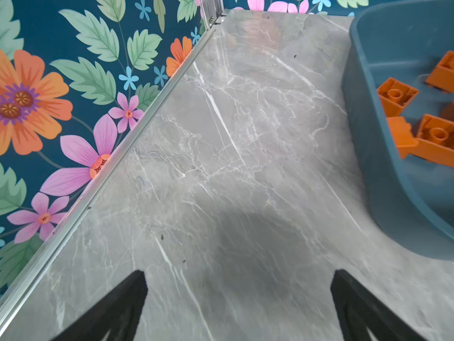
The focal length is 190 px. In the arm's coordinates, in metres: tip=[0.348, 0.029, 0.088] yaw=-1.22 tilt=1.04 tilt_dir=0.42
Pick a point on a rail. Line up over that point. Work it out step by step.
Rail: pixel (122, 148)
Where the gripper would land: (250, 290)
Gap right in the image: about -0.174 m
Gap up in the image: about 0.162 m
Image right, in the arm's axes = (cos(yaw), sin(yaw)) = (cos(-1.22), sin(-1.22)) = (0.344, -0.939)
Image up, in the arm's axes = (-sin(yaw), cos(yaw)) = (0.939, 0.344)
Move = gap right * image right + gap up * image up = -0.174 * (0.344, -0.939) + 0.162 * (0.939, 0.344) = (0.092, 0.219) m
New position = tip + move = (0.348, 0.029) + (0.092, 0.219) = (0.440, 0.248) m
Length of the move = sqrt(0.092^2 + 0.219^2) = 0.238 m
Lined up already (within 0.02 m)? 0.238 >= 0.02, so no
